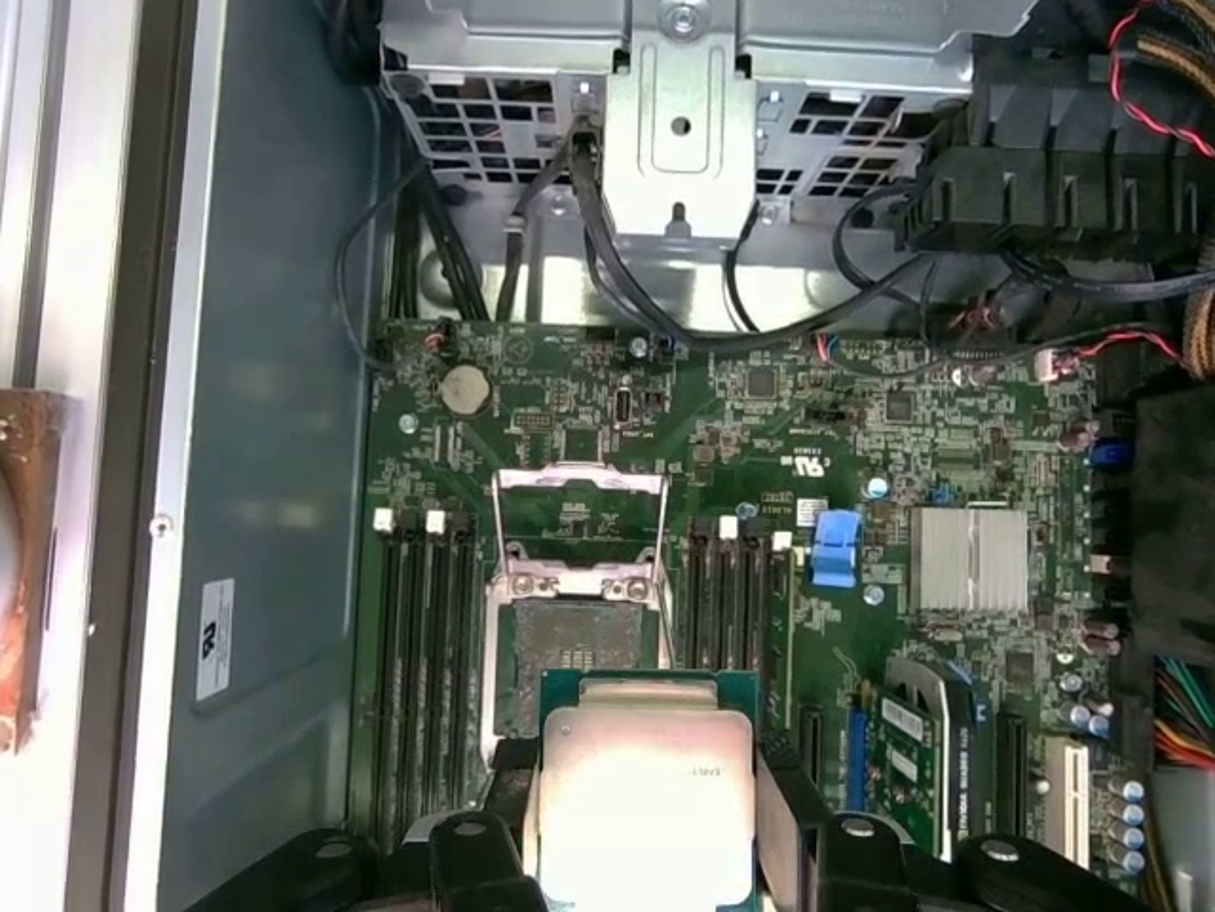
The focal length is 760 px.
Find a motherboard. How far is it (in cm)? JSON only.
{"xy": [841, 523], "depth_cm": 30.4}
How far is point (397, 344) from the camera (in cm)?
31.6
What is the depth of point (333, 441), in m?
0.279
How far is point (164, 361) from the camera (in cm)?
16.3
